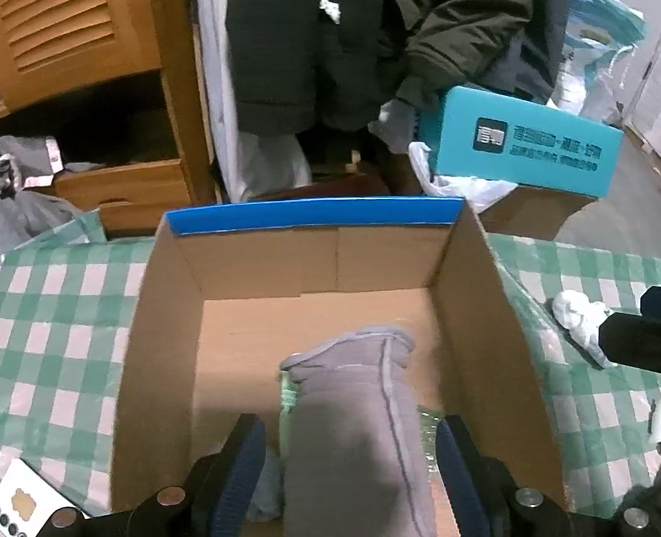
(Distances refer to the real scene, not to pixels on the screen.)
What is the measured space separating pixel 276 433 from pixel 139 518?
0.732 ft

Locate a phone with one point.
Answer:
(25, 511)

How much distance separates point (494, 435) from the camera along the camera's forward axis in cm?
21.8

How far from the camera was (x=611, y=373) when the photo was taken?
0.306 meters

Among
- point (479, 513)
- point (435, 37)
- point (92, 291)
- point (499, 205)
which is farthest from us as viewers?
point (499, 205)

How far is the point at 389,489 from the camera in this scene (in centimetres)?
19.7

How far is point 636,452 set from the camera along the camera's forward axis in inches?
9.98

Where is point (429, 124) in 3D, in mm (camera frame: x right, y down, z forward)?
(146, -221, 541)

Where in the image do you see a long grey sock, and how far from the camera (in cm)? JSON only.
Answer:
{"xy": [362, 463], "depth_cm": 20.0}

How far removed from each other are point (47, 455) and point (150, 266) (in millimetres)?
216

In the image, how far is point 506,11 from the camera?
1.279 ft

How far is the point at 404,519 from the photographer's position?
19.4 centimetres

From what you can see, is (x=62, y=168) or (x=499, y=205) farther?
(x=62, y=168)

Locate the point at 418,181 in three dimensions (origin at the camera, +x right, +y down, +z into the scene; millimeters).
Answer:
(140, -143, 600)

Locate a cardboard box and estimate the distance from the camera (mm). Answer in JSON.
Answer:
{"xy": [288, 276], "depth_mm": 326}

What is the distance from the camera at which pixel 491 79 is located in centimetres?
50.6

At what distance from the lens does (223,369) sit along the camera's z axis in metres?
0.304

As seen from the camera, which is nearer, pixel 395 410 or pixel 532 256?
pixel 395 410

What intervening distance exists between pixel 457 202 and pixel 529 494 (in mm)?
229

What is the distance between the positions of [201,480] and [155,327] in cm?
18.0
